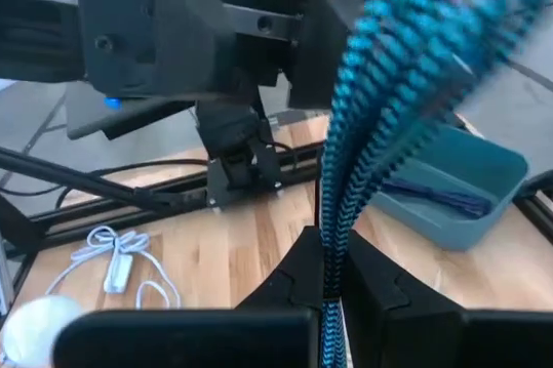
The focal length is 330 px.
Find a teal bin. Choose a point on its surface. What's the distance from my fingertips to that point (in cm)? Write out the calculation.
Where the fingertips would meet: at (331, 241), depth: about 10.9 cm
Teal bin: at (464, 164), depth: about 47.2 cm
Ahead = object depth - fingertip depth = 47.2 - 10.9 = 36.3 cm
Right of the fingertips: about 22.4 cm
Down from the fingertips: about -4.7 cm
Total distance = sqrt(ahead^2 + right^2 + down^2) = sqrt(36.3^2 + 22.4^2 + (-4.7)^2) = 42.9 cm
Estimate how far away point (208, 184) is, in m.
0.553
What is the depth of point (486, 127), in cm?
194.2
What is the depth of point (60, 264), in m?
0.512
